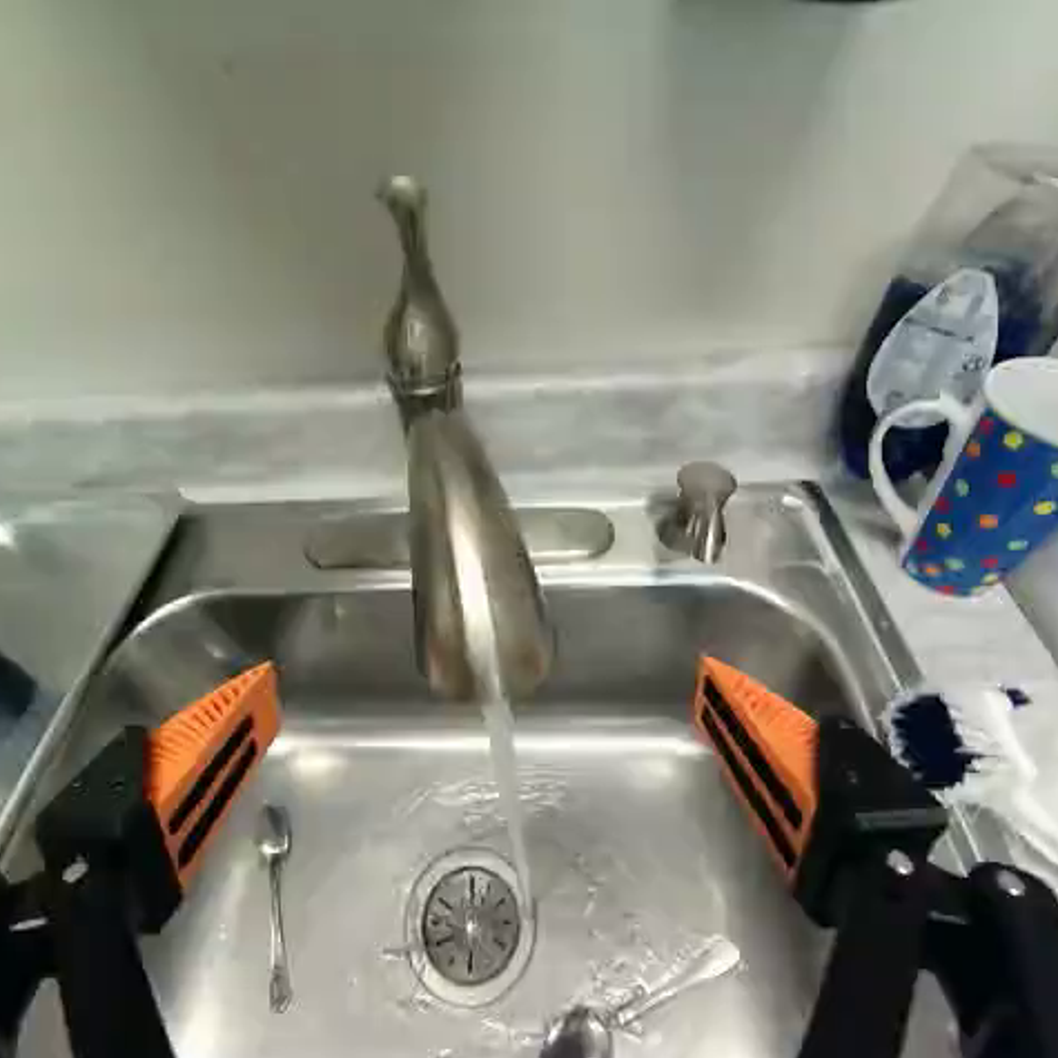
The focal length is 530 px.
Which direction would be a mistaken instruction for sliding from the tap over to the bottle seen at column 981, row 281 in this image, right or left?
left
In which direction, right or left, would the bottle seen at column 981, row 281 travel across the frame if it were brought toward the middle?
left
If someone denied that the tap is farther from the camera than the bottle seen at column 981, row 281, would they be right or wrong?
right
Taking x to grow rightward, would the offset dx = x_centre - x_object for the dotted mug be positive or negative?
negative
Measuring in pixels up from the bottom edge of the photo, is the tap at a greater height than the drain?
yes
